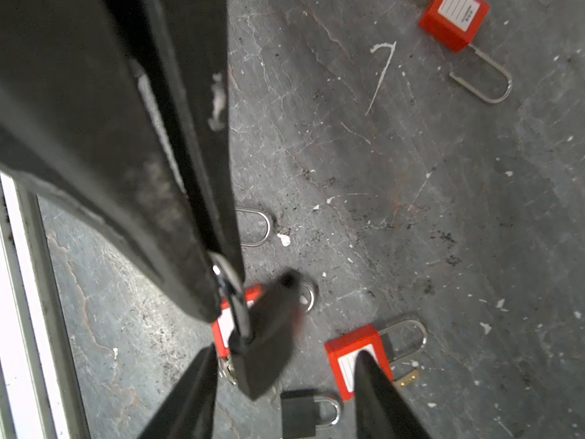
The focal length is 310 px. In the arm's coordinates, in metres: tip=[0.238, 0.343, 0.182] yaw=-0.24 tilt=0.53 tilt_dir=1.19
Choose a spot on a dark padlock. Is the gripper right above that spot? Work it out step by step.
Dark padlock: pixel (260, 357)
Going straight down, the gripper lands at: (281, 358)
Gap right in the picture ≈ -0.007 m
Gap up in the picture ≈ 0.002 m
Picture right, in the arm's axes = (cos(yaw), sin(yaw)) = (cos(-0.24), sin(-0.24)) = (0.971, -0.238)
Picture up, in the arm's axes = (-sin(yaw), cos(yaw)) = (0.238, 0.971)
Move = gap right × picture right + gap up × picture up = -0.007 × (0.971, -0.238) + 0.002 × (0.238, 0.971) = (-0.006, 0.004) m
Goal = tip + move = (0.238, 0.343) + (-0.006, 0.004) = (0.232, 0.347) m
Distance to move = √((-0.006)² + 0.004²) = 0.007 m
Lined up (within 0.02 m)? 0.007 < 0.02, so yes
